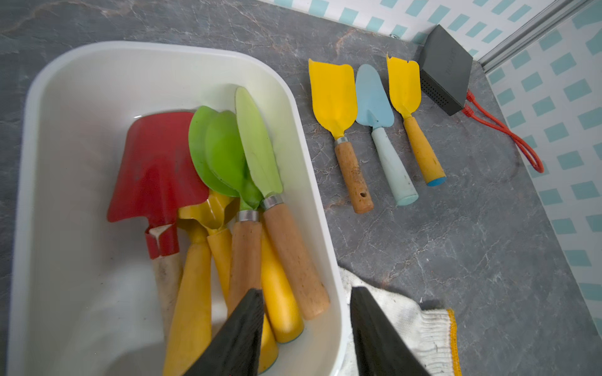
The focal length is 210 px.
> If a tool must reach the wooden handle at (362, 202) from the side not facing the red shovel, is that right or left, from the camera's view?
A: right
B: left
A
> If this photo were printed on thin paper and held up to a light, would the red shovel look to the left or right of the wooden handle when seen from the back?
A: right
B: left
A
